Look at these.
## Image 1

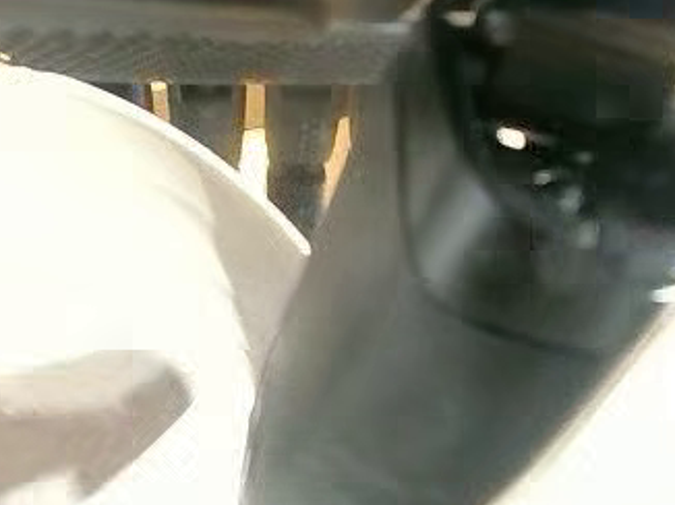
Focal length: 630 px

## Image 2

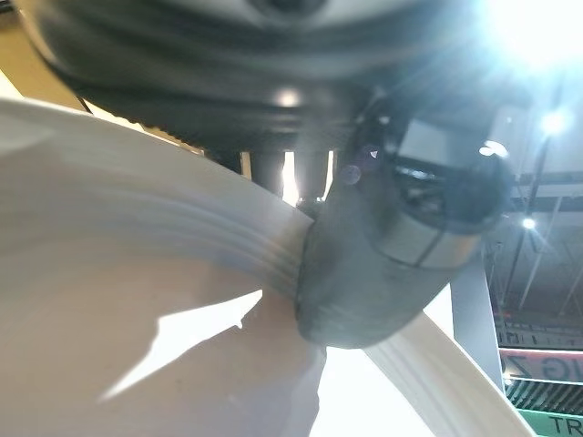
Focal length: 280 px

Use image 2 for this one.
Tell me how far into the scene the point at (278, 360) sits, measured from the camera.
9.1 cm
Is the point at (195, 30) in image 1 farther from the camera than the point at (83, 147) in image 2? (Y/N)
N
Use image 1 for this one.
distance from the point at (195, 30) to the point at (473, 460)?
4.8 cm
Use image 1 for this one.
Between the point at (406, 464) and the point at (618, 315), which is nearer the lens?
the point at (618, 315)
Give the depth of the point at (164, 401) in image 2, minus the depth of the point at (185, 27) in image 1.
2.1 cm
